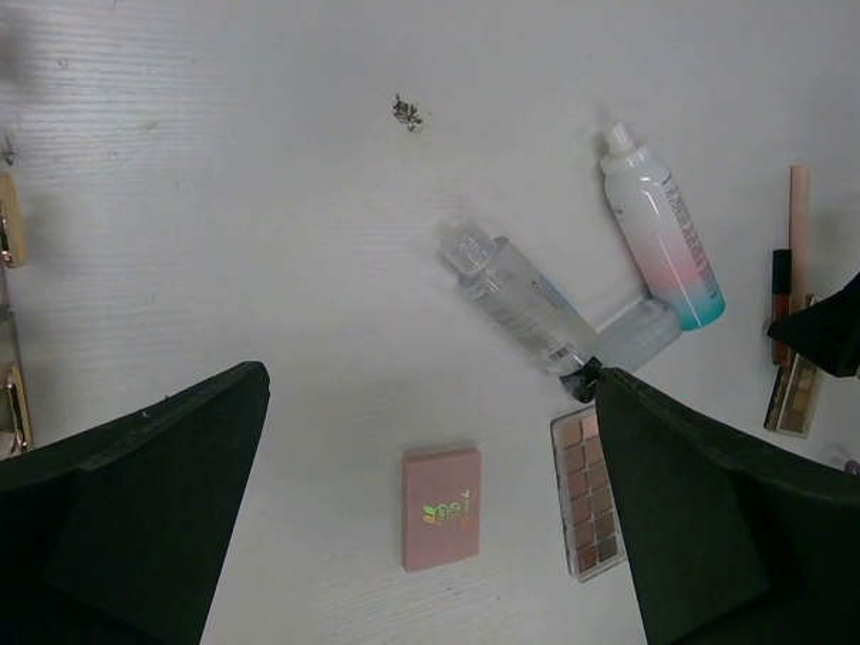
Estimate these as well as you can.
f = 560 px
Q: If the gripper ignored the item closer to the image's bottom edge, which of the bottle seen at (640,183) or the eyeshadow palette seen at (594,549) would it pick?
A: The bottle.
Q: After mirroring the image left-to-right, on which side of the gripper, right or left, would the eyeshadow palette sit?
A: Left.
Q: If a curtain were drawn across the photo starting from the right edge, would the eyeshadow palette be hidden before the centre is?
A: Yes.
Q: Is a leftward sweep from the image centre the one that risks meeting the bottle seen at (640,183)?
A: No.
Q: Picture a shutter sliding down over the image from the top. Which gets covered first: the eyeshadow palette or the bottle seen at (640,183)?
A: The bottle.
